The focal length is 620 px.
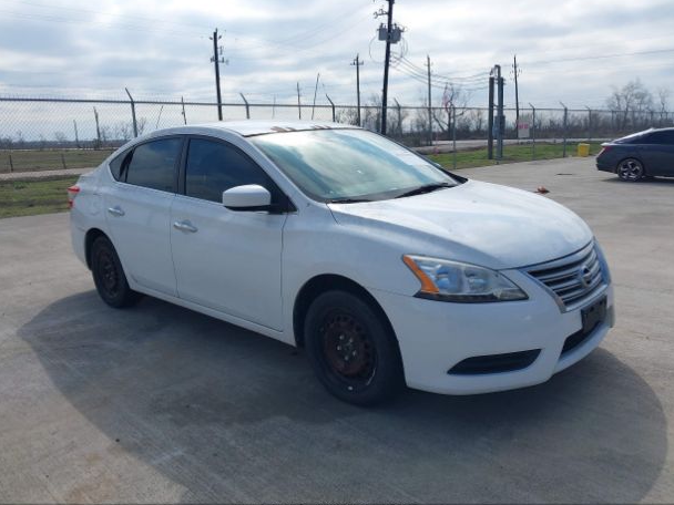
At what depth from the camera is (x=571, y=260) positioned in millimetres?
3376

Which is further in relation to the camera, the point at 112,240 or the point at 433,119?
the point at 433,119

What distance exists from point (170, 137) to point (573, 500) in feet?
12.4

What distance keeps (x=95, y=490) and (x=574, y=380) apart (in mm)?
2744

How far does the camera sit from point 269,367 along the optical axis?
422 centimetres

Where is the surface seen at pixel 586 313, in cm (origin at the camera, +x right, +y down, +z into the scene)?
(136, 33, 338)

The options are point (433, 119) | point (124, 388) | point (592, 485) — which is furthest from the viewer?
point (433, 119)

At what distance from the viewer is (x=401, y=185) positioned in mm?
4199

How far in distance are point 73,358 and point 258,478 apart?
7.33ft

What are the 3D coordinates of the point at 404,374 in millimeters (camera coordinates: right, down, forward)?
(362, 662, 3348)

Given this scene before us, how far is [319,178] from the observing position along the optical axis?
13.0 ft

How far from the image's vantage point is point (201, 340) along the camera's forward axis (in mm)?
4754

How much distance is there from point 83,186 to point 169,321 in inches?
63.1

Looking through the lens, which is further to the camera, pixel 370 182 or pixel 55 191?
pixel 55 191

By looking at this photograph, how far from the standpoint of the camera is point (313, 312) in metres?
3.63

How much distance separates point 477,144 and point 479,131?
24.9 feet

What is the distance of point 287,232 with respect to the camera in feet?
12.3

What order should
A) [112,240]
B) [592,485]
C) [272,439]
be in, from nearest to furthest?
1. [592,485]
2. [272,439]
3. [112,240]

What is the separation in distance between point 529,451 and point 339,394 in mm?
1095

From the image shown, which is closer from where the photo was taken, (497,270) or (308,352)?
(497,270)

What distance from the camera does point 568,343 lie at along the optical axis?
10.9 feet

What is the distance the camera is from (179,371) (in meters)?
4.20

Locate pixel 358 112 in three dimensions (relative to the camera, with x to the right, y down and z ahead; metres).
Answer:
(0.65, -4.23, 18.69)
